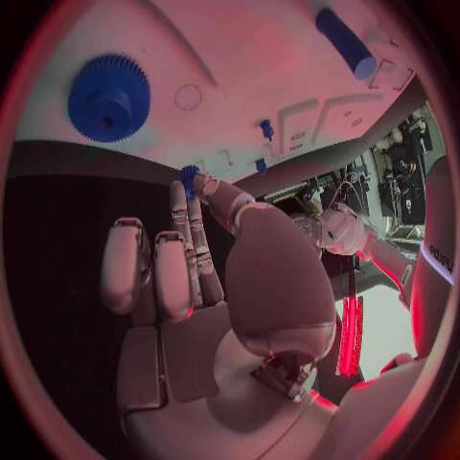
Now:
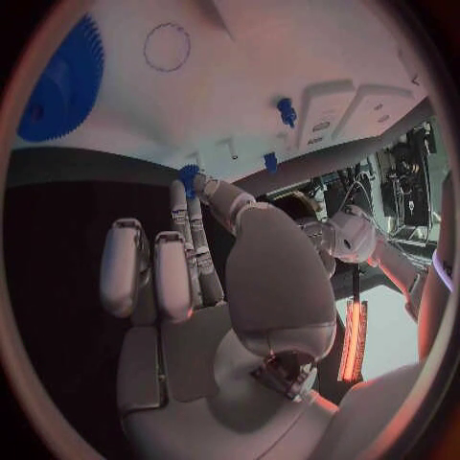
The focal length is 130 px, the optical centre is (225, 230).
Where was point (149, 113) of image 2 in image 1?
[172, 133]
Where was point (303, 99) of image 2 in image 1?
[278, 118]
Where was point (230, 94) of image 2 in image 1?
[225, 121]
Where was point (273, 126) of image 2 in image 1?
[258, 139]
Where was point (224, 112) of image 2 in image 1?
[222, 132]
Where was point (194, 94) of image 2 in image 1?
[202, 122]
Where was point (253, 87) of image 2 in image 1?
[241, 116]
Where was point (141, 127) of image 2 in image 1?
[165, 142]
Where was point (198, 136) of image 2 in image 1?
[203, 148]
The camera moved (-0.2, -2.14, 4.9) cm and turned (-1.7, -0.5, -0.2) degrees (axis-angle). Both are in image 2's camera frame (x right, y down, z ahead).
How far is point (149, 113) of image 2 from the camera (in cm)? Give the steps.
In image 1: (172, 133)
Lens distortion: too large to triangulate
Estimated depth ≈ 6.9 cm
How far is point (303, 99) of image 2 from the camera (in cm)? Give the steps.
In image 1: (278, 118)
Lens distortion: too large to triangulate
Estimated depth ≈ 8.7 cm
